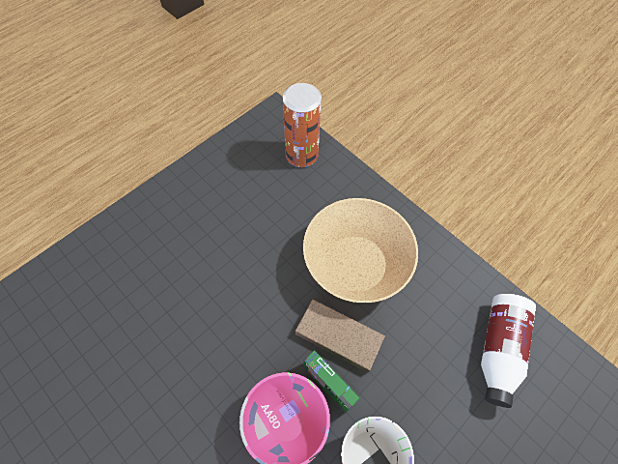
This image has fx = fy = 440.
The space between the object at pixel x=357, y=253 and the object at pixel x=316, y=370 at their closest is 0.070 metres.
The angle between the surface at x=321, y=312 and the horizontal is 0°.
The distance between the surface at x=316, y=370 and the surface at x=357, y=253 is 0.187 metres.
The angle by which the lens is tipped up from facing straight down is 27°.
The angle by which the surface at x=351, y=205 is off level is 65°.
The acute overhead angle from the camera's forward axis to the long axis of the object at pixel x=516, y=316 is 18°.
